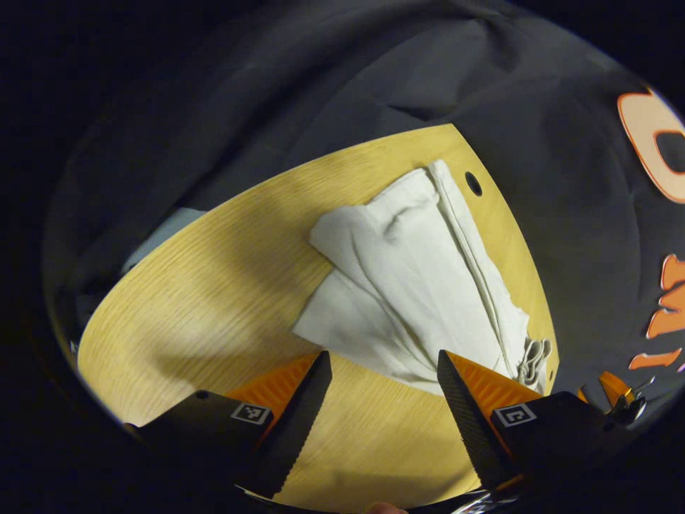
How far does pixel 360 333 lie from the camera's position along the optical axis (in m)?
0.159

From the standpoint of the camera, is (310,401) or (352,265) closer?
(310,401)

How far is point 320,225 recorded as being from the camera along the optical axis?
6.44 inches

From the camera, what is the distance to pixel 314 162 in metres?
0.179

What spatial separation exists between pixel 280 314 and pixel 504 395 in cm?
13.7

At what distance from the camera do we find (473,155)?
0.400 m

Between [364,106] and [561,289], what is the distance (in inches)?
29.64

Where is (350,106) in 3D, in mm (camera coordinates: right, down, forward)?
(-1, -302, 320)

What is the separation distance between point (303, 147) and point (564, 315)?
0.955m

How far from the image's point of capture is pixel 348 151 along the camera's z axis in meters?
0.202

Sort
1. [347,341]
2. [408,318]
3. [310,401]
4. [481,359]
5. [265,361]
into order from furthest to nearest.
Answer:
[481,359]
[408,318]
[347,341]
[265,361]
[310,401]

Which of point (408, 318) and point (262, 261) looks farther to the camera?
point (408, 318)

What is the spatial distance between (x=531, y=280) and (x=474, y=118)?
1.573ft

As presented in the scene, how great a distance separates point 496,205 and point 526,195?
0.345ft

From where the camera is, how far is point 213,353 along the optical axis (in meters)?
0.111

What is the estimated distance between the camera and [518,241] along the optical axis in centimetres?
42.2

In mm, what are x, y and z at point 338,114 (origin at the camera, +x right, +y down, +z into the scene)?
(-22, -293, 338)

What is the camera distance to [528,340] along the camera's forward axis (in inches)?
12.77

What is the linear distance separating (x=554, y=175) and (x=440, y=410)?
54.4 centimetres

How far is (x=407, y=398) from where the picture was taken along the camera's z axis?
0.543 ft

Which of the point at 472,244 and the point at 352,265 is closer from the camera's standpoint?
the point at 352,265

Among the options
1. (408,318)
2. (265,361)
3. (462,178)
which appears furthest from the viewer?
(462,178)

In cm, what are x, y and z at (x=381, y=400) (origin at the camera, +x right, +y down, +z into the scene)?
(2.6, 13.8, 15.4)
